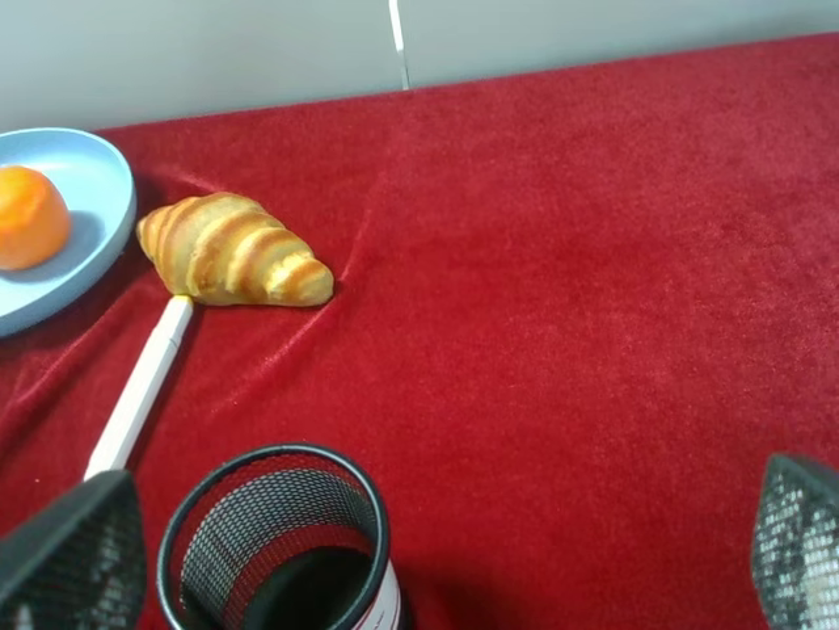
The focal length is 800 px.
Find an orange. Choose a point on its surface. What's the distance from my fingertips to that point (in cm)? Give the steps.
Where the fingertips would meet: at (438, 515), depth ≈ 12.0 cm
Orange: at (33, 209), depth ≈ 51.9 cm
Forward = object depth - fingertip depth = 51.9 - 12.0 = 39.9 cm
Right of the fingertips ≈ -25.3 cm
Down from the fingertips ≈ -9.9 cm
Distance = sqrt(forward^2 + right^2 + down^2) = sqrt(39.9^2 + (-25.3)^2 + (-9.9)^2) = 48.3 cm
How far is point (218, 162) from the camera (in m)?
0.626
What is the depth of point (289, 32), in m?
0.650
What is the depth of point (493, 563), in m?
0.381
